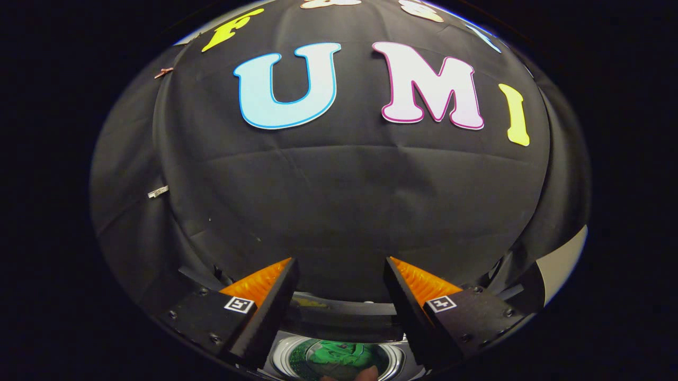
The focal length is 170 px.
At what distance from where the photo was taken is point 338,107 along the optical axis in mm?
382

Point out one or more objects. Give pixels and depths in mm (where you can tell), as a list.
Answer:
- green garment [339,353]
- washing machine [339,317]
- round silver drum [283,354]
- black cloth wall [339,201]: 493 mm

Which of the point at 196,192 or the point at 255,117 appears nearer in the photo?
the point at 255,117

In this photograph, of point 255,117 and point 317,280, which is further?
point 317,280

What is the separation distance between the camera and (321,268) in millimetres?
609

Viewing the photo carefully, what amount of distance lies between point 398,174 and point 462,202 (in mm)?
261

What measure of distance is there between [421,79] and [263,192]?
0.599m

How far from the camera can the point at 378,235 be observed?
0.539 meters

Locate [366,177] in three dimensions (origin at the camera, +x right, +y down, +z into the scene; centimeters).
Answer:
(6.2, -6.4, 46.1)

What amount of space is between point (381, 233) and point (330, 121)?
16.11 inches

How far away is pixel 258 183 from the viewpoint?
47.5 cm

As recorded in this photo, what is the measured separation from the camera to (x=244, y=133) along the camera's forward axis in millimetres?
409

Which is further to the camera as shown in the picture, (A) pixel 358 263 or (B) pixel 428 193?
(A) pixel 358 263

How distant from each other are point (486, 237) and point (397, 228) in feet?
1.472

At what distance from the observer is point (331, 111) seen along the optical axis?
0.387 meters

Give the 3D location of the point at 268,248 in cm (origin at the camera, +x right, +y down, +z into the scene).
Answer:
(-28.3, 22.2, 58.5)

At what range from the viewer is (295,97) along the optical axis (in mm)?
368

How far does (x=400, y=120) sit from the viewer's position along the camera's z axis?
0.391m
